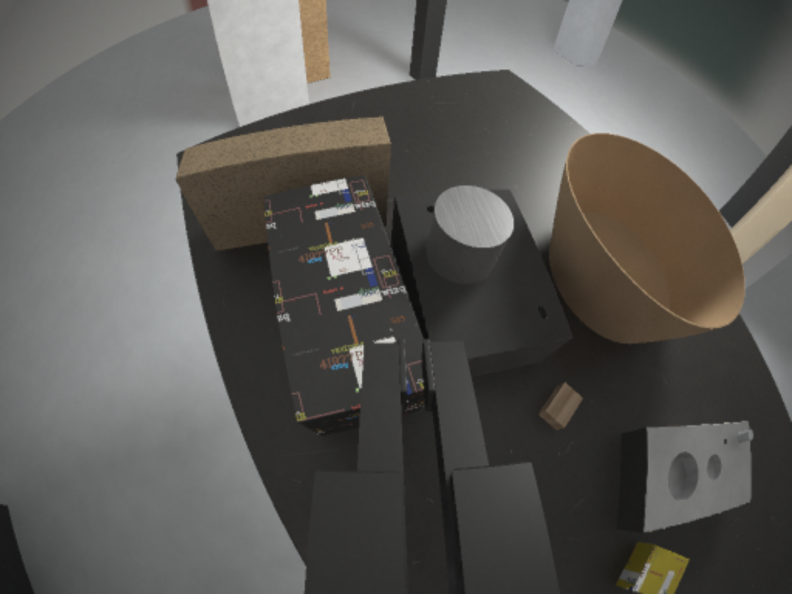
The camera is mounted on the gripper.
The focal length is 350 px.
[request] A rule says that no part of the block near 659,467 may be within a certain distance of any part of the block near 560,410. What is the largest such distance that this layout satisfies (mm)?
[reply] roughly 53 mm
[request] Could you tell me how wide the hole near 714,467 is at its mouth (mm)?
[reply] roughly 23 mm
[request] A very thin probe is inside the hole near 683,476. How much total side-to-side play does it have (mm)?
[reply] roughly 39 mm
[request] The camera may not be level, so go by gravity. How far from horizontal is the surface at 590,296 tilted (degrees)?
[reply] roughly 74 deg
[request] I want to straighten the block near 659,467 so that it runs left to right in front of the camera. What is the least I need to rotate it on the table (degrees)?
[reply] roughly 8 deg
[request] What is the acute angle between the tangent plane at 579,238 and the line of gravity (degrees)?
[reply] roughly 13 deg
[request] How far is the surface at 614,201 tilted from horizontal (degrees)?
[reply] roughly 73 deg
